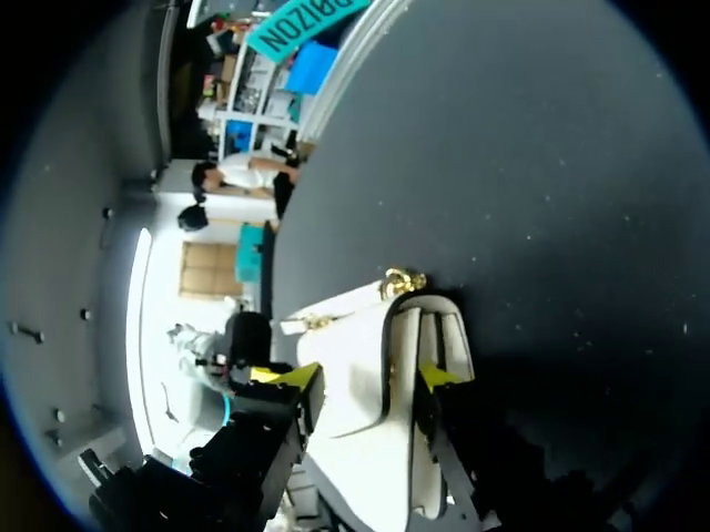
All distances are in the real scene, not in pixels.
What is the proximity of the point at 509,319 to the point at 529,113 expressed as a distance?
0.337 feet

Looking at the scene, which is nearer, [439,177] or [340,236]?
[439,177]

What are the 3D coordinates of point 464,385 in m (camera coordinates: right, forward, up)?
(0.039, 0.081, -0.044)

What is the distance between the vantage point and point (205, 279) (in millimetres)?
2632

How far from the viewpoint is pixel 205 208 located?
2881 mm

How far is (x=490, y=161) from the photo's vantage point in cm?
10.0

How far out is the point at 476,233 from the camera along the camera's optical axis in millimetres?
110

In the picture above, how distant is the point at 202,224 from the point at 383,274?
121.00 inches

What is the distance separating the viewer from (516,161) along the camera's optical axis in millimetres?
87

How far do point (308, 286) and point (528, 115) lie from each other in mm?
349

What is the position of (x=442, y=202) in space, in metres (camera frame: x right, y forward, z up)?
(0.045, 0.132, 0.044)

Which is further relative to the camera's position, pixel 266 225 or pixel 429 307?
pixel 266 225

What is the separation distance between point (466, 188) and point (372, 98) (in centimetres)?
20.3

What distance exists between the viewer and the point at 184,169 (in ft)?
8.891

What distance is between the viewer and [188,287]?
2477 mm

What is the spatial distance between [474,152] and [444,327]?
0.097 m

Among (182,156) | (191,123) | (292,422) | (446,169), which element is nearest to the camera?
(292,422)

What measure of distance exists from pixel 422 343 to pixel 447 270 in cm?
4.4

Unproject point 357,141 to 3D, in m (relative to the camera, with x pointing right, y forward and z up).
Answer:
(-0.011, 0.246, 0.159)

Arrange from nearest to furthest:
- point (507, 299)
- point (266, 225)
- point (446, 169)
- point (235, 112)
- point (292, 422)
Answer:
point (292, 422)
point (507, 299)
point (446, 169)
point (266, 225)
point (235, 112)

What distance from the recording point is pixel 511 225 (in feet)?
0.300

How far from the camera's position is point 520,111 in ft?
0.257

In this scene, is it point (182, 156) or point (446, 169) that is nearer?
point (446, 169)
